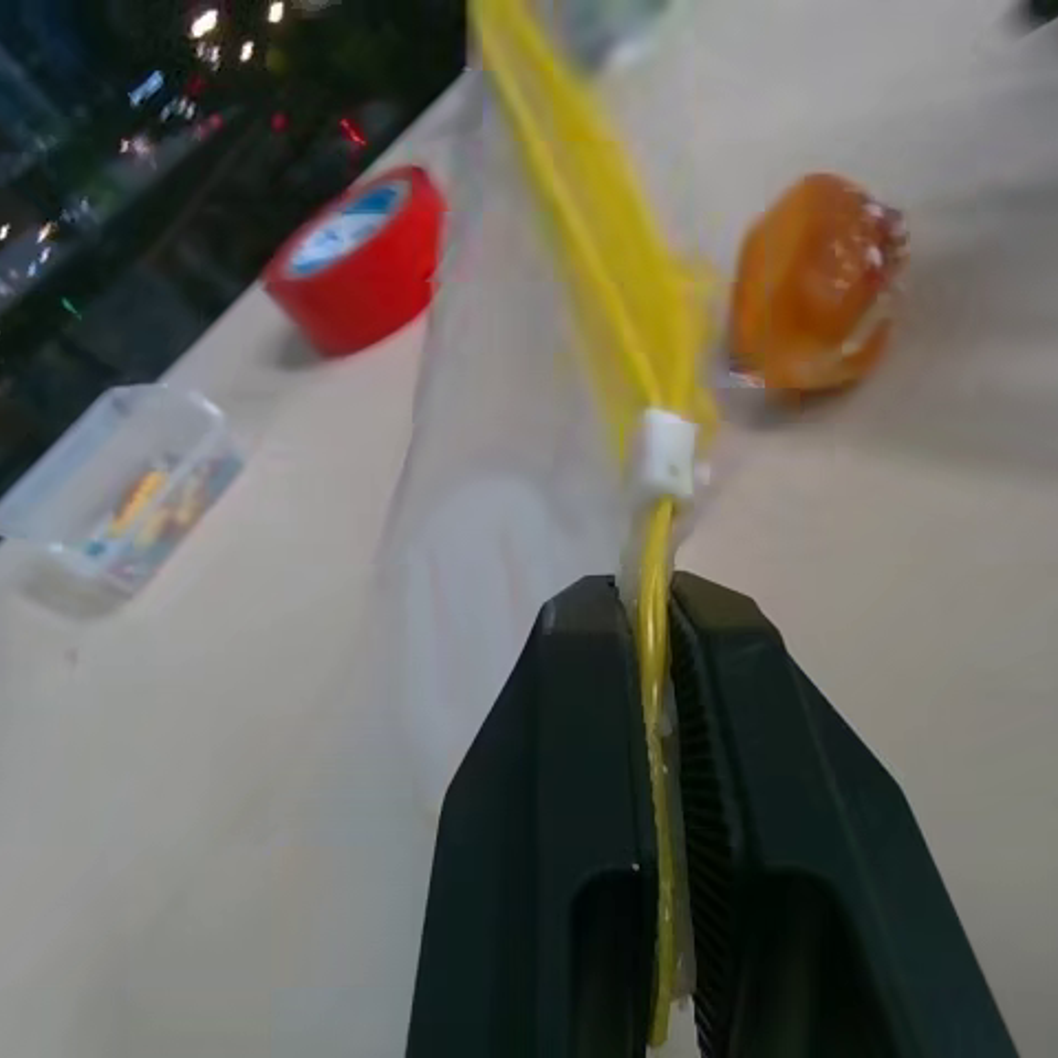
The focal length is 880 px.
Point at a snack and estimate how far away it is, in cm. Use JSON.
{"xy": [818, 283], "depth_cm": 22.5}
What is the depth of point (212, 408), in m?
0.409
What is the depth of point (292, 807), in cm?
24.0
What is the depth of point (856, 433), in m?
0.228
